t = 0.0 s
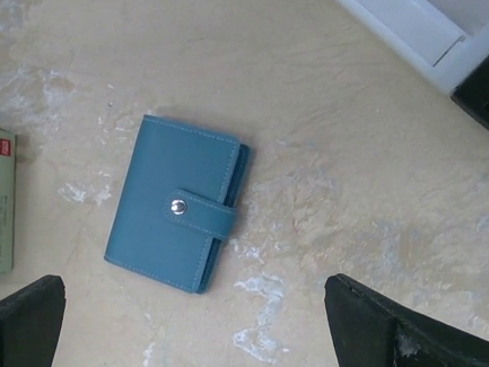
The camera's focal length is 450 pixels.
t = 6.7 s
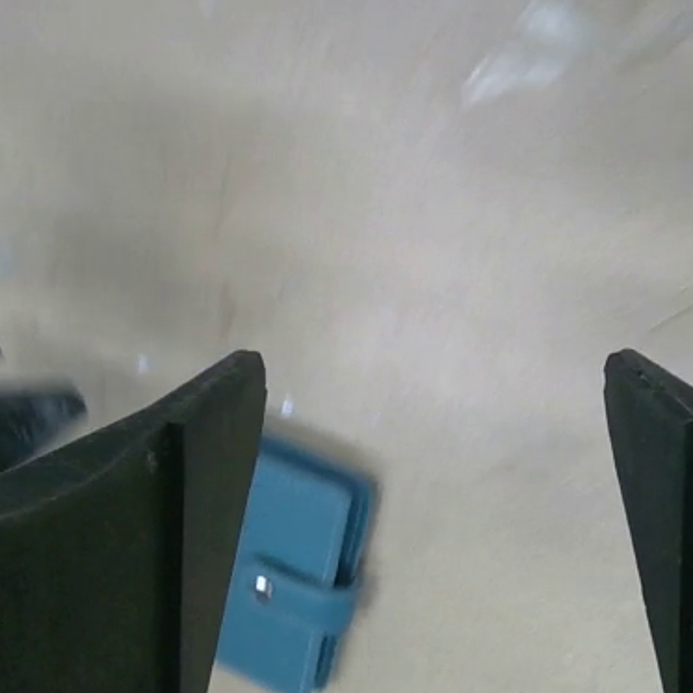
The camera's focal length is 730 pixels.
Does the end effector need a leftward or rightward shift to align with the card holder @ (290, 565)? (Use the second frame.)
Left
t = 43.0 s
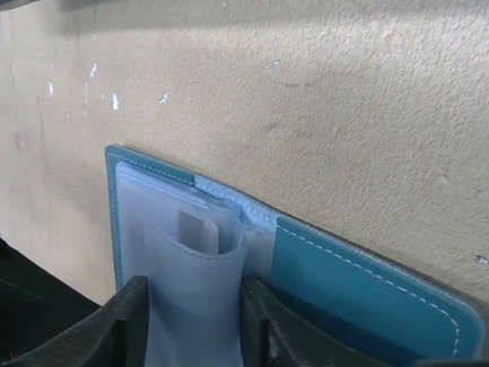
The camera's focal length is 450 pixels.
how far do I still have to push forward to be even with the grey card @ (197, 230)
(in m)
About 0.014 m
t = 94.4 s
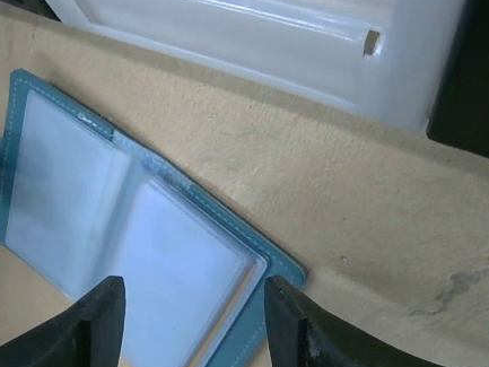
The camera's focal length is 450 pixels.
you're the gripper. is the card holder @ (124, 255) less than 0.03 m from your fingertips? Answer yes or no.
No
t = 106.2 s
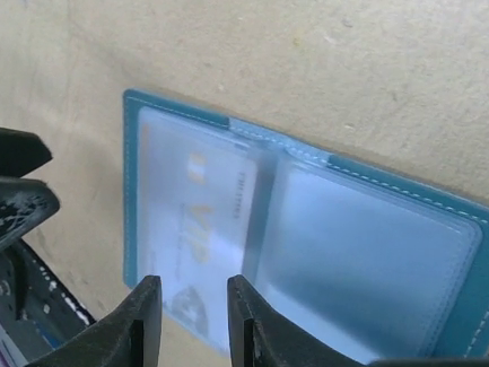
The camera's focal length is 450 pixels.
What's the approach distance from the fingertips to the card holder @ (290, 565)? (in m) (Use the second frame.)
About 0.013 m
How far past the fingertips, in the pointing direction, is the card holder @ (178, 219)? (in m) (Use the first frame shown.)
About 0.106 m
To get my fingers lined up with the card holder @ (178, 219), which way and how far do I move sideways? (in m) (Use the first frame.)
0.010 m to the left
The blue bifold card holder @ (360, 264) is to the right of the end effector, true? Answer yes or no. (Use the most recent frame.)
Yes
